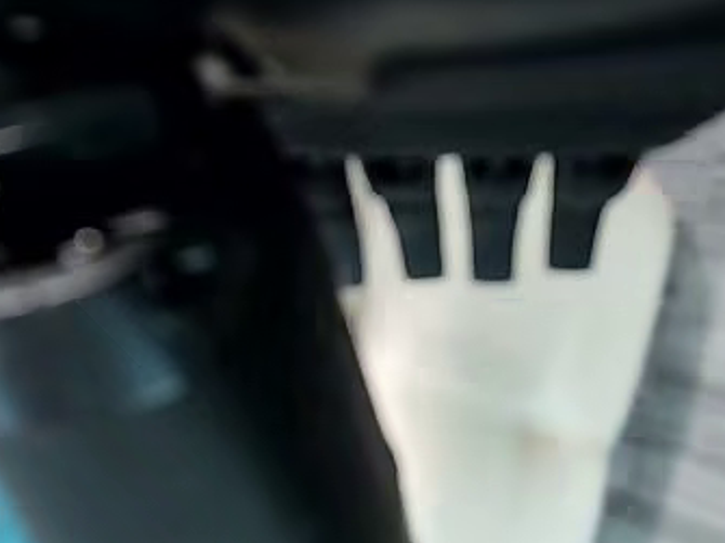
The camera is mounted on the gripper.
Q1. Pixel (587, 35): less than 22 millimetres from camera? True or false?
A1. false

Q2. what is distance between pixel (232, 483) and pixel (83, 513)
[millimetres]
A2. As the crow flies, pixel (232, 483) to pixel (83, 513) is 14 millimetres.

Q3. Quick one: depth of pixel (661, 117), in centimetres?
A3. Pixel (661, 117) has a depth from the camera of 6.7 centimetres.

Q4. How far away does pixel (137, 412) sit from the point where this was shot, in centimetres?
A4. Seen from the camera, pixel (137, 412) lies at a depth of 6.6 centimetres.

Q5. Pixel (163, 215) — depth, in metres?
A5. The range from the camera to pixel (163, 215) is 0.067 metres.

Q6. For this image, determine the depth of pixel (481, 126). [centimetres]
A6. The camera sees pixel (481, 126) at a depth of 7.1 centimetres.

